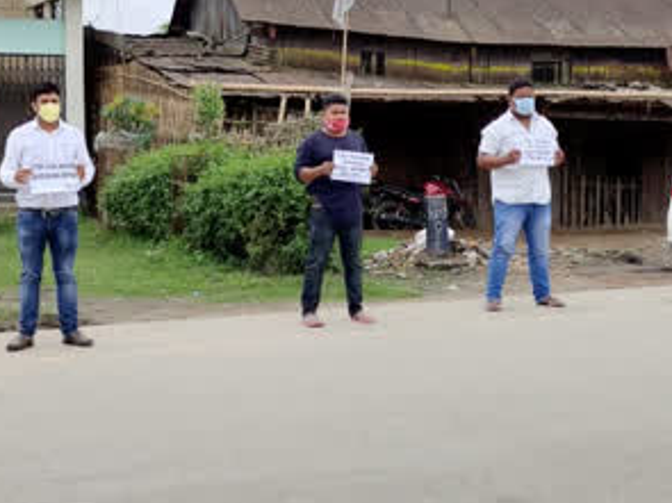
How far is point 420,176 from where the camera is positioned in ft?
67.1

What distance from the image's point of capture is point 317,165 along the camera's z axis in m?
9.56

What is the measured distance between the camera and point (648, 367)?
764 centimetres

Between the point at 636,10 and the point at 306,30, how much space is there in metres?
6.81

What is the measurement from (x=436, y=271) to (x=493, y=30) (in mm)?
9506

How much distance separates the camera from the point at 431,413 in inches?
254

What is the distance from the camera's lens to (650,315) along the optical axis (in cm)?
995

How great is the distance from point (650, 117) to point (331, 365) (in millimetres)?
12653

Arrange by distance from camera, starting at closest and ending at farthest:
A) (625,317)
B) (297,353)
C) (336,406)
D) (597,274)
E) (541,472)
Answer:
(541,472) < (336,406) < (297,353) < (625,317) < (597,274)

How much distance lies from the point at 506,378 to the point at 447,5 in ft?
51.4

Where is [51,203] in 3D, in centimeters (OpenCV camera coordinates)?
(-198, -34, 862)

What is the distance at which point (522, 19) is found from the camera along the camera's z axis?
72.7 feet

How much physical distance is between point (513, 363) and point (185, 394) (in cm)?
217

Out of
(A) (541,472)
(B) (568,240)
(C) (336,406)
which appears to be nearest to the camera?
(A) (541,472)

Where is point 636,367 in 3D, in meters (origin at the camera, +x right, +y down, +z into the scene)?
(1.89, 0.73, 7.64)

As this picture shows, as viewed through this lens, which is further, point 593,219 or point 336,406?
point 593,219

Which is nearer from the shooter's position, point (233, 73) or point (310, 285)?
point (310, 285)

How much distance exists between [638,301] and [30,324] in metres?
5.31

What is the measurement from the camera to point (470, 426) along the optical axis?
614 cm

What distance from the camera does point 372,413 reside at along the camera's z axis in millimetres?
6451

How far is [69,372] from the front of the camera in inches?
304

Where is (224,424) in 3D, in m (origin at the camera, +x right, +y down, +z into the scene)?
(-0.56, 0.87, 6.25)

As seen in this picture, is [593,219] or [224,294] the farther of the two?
[593,219]
